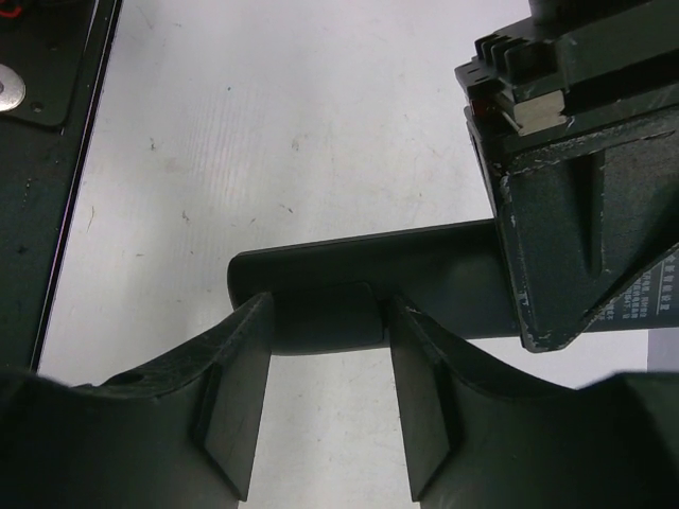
Q: Tell me which of the point at x=204, y=316 and the point at x=202, y=454 is more distant from the lens. Answer in JSON.
A: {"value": "point at x=204, y=316"}
Q: Which is nearer to the camera, would you say: the point at x=329, y=206 or the point at x=245, y=403? Answer in JSON.
A: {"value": "point at x=245, y=403"}
Q: Say the depth of the point at x=281, y=97. In mm, please. A rough figure will do. Answer in JSON.
A: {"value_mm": 331}
Q: I'd like the distance from the camera to the point at x=444, y=22. In mm, please. A rough figure will do. Answer in JSON.
A: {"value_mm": 424}
Q: Based on this photo, what's the distance between the point at x=245, y=403 and the point at x=62, y=235, in mm? A rough figure will do. Answer in JSON.
A: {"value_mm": 213}
